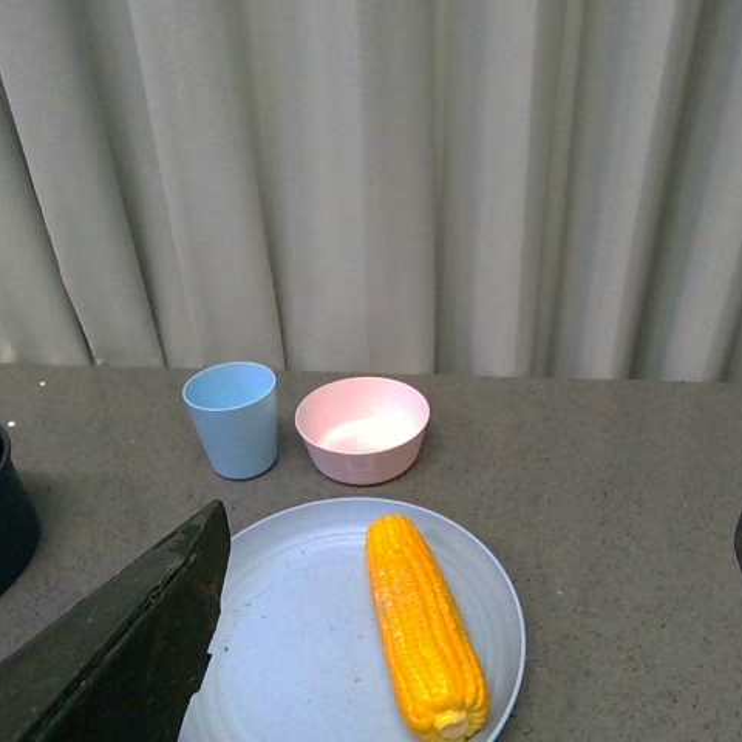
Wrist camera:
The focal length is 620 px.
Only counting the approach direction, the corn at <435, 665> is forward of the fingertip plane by 0.133 meters.
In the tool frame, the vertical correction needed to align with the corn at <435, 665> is 0.230 meters down.
